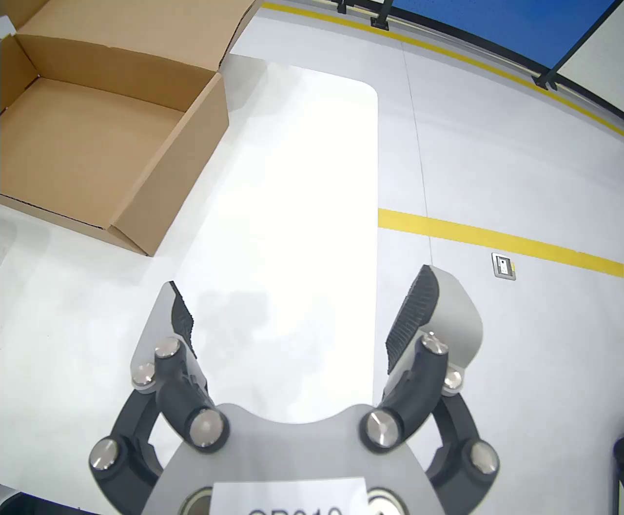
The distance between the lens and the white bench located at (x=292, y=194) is 28.3cm.
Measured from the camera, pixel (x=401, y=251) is 92.1cm away.
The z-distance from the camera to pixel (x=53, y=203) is 24.5cm.
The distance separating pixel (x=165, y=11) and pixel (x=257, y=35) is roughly 130.4cm.
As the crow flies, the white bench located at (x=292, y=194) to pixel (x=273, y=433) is 25.5cm.
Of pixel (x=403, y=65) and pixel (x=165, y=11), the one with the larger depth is pixel (x=403, y=65).
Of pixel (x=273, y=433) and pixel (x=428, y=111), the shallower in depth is pixel (x=273, y=433).
